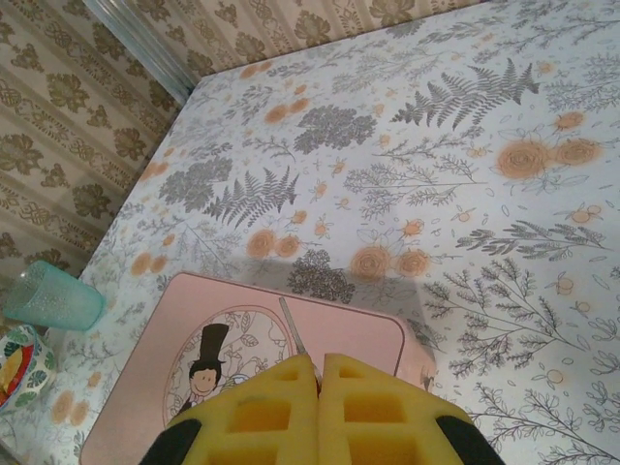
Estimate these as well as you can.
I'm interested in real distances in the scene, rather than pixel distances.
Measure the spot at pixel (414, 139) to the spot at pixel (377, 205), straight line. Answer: 94 mm or so.
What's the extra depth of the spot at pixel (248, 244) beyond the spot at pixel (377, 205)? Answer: Estimated 63 mm.
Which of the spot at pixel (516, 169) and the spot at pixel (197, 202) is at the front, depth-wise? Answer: The spot at pixel (516, 169) sits closer.
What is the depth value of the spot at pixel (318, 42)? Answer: 648 mm from the camera.
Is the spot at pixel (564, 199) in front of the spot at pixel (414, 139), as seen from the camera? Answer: yes
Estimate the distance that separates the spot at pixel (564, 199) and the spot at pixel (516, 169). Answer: About 51 mm.
